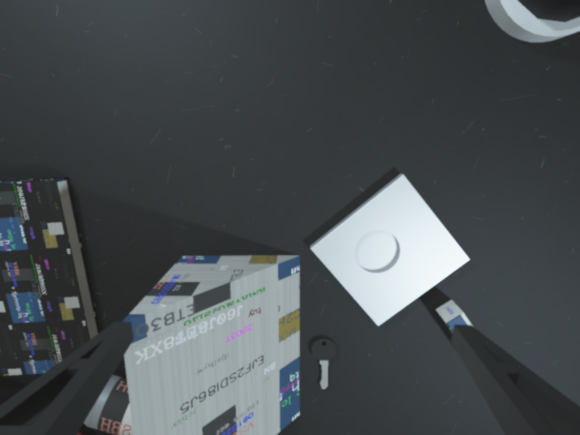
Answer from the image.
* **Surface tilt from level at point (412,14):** 0°
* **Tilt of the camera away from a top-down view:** 13°
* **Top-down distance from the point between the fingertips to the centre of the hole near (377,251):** 8 cm
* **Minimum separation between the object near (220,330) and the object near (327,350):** 1 cm
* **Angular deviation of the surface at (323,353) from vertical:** 90°
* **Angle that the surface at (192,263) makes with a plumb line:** 0°
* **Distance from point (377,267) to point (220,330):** 14 cm
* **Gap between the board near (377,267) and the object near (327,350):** 4 cm
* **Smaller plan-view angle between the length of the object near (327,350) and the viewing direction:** 4°
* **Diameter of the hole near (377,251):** 4 cm
